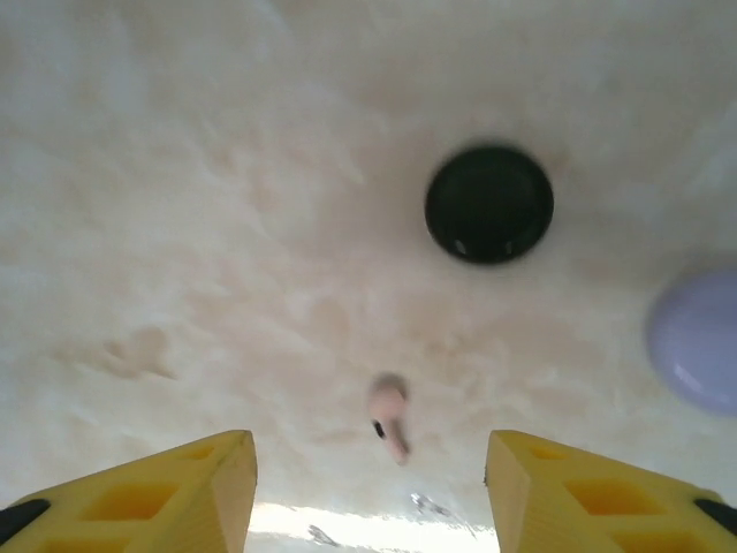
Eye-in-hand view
Project the fingertip-to-pale pink earbud at (387, 398) vector onto the approach axis: how long is it?
A. 2.7 cm
B. 4.0 cm
C. 8.7 cm
D. 5.9 cm
C.
Quick one: lateral offset from the jaws to the pale pink earbud at (387, 398) in centimeters?
right by 0.8 cm
